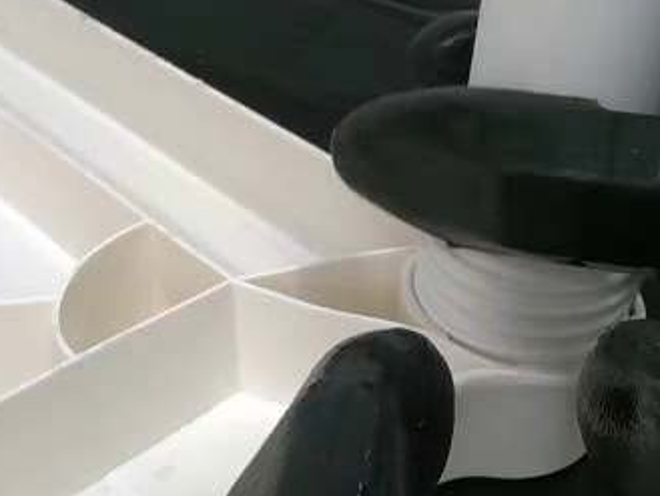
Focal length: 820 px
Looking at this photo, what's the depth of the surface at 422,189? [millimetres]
126 mm
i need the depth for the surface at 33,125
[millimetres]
279 mm
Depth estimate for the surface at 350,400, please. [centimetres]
7.5 cm
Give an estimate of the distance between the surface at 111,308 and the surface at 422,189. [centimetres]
7.8 cm
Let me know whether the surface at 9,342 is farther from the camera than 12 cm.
Yes
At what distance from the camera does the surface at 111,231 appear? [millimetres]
204 mm
